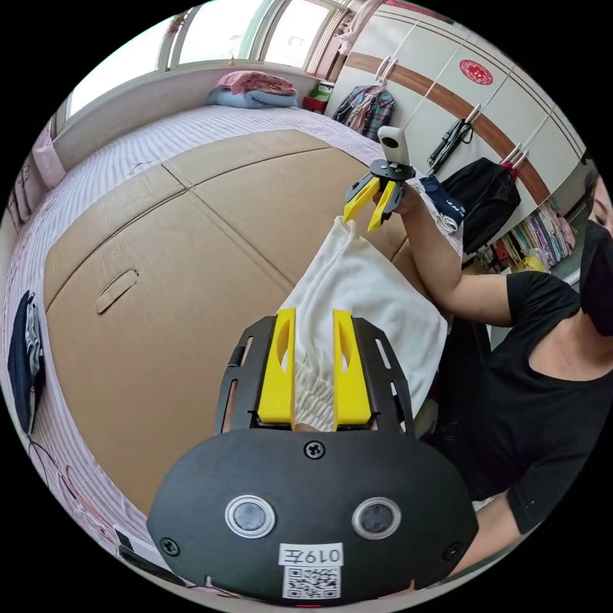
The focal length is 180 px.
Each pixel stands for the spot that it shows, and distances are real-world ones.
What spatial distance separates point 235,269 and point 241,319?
11.6 centimetres

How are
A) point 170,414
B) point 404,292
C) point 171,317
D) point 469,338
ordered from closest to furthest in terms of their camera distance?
point 170,414
point 171,317
point 404,292
point 469,338

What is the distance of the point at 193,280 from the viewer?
0.330m

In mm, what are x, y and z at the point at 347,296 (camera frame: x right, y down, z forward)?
(79, -31, 362)

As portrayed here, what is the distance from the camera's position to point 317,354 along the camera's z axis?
11.98 inches

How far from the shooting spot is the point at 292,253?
420mm

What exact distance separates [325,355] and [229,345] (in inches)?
6.95

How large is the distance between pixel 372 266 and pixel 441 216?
87.1 cm

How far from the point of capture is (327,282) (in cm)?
37.1

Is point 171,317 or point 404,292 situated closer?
point 171,317

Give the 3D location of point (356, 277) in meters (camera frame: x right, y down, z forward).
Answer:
(0.108, -0.077, 0.393)

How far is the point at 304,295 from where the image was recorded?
14.33 inches

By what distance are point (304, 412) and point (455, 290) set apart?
1.886 ft

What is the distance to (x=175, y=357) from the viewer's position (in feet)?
0.886

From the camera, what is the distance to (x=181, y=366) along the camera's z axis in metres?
0.268

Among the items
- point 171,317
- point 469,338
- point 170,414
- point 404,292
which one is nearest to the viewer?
point 170,414

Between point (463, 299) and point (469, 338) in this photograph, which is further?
point (469, 338)

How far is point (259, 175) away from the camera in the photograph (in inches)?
20.17

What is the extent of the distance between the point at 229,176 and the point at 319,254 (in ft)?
1.438

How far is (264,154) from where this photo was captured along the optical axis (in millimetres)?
578

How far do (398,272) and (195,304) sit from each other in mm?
496

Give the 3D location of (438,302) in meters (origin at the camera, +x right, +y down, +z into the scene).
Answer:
(0.440, -0.031, 0.517)

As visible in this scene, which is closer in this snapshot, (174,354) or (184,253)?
(174,354)
